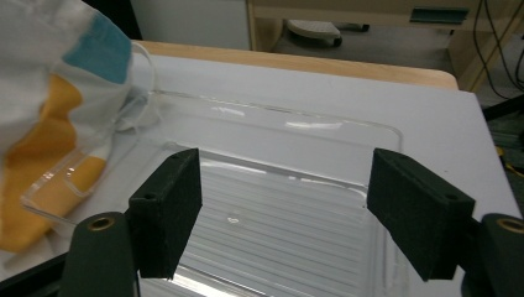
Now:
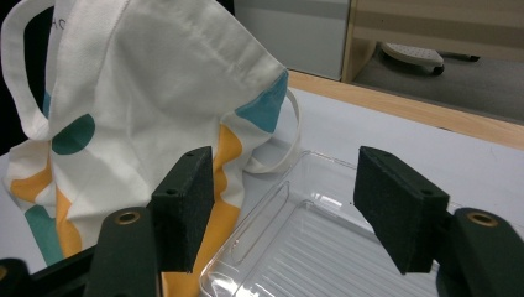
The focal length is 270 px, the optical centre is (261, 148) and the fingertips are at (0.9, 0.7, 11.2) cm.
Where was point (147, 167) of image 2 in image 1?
out of view
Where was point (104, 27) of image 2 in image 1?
out of view
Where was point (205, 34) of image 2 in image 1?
out of view
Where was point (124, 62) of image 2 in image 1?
out of view
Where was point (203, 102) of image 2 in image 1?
[14, 47]
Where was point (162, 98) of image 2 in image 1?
out of view
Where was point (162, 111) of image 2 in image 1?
out of view
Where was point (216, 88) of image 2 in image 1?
[21, 31]
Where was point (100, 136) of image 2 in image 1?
out of view
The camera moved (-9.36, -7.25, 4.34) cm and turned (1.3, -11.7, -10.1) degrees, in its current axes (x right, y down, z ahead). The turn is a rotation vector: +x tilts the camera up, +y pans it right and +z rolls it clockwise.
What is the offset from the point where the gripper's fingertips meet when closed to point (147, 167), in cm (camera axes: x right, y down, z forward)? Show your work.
In image 1: out of view, so can't triangulate
Estimated depth ~ 22.2 cm
Right of the camera = (x - centre x) * depth / focal length = (147 - 261) * 22.2 / 270 = -9.4 cm
Down from the camera = (y - centre y) * depth / focal length = (167 - 148) * 22.2 / 270 = 1.6 cm
Offset = (right, down, depth) - fingertips = (-9.4, 1.6, 22.2) - (0.9, 0.7, 11.2) = (-10.3, 0.9, 11.0) cm
Between the fingers? no
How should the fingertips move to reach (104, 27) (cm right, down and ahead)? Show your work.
In image 1: out of view, so can't triangulate
Estimated depth ~ 14.8 cm
Right of the camera = (x - centre x) * depth / focal length = (104 - 261) * 14.8 / 270 = -8.6 cm
Down from the camera = (y - centre y) * depth / focal length = (27 - 148) * 14.8 / 270 = -6.6 cm
Offset = (right, down, depth) - fingertips = (-8.6, -6.6, 14.8) - (0.9, 0.7, 11.2) = (-9.5, -7.3, 3.6) cm
Between the fingers? no
